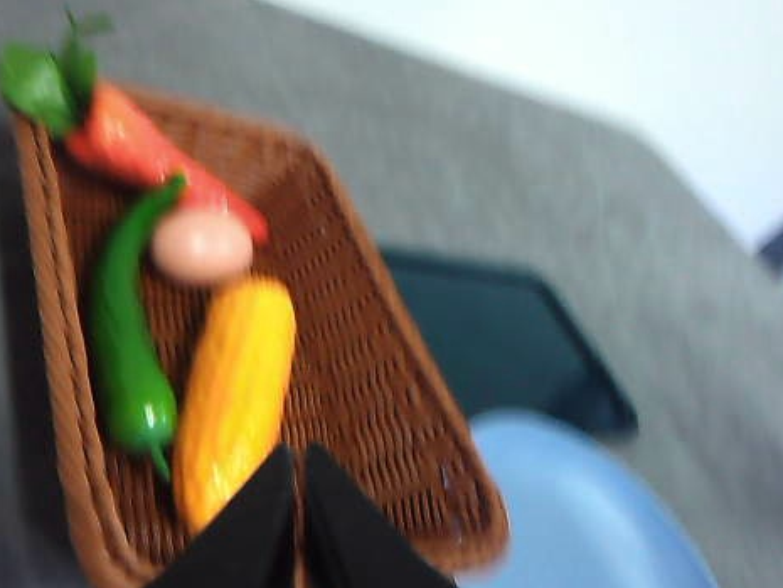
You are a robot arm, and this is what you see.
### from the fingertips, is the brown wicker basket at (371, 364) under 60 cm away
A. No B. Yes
B

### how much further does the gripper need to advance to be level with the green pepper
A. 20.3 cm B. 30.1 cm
A

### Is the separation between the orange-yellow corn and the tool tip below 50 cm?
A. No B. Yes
B

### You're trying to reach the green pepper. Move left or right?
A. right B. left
B

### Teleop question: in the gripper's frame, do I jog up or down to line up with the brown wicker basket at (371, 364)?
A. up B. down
B

